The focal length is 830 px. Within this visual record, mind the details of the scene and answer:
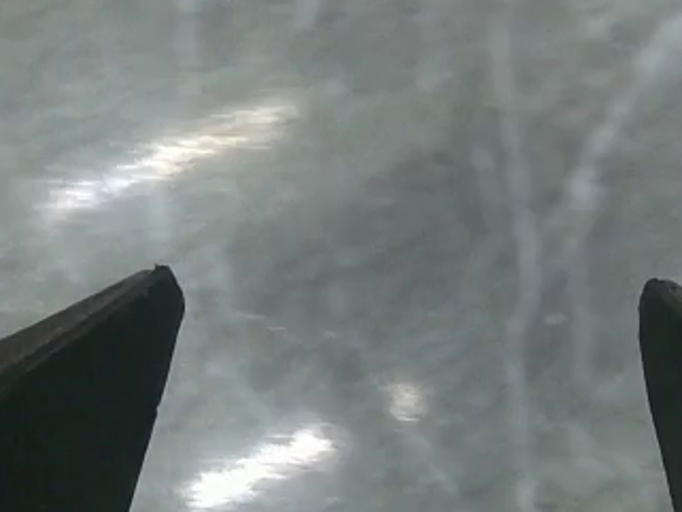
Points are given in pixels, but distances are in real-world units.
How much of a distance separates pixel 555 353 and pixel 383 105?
125 mm

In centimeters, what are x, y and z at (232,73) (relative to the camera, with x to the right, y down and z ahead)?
(-4.2, -7.1, 32.5)

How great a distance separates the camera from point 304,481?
343mm

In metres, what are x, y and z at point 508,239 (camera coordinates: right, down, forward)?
(0.069, -0.007, 0.336)

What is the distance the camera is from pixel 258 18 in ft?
1.061

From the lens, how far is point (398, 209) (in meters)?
0.333

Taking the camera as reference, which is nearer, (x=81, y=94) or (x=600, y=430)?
(x=81, y=94)

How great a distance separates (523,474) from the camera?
0.347 meters

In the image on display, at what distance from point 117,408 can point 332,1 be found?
0.758 ft

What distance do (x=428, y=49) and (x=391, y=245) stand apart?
0.080 metres

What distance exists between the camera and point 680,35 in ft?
1.081

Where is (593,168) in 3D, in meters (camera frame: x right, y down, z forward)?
(0.105, -0.036, 0.334)

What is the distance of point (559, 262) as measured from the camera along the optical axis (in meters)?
0.337

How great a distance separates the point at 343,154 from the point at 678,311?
8.64 inches

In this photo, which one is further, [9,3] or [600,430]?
[600,430]

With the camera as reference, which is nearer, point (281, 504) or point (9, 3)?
point (9, 3)

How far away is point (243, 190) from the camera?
330 mm

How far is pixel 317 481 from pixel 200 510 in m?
0.047

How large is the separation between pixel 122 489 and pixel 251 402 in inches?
8.12

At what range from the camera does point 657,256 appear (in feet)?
1.112

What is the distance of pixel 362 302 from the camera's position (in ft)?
1.103
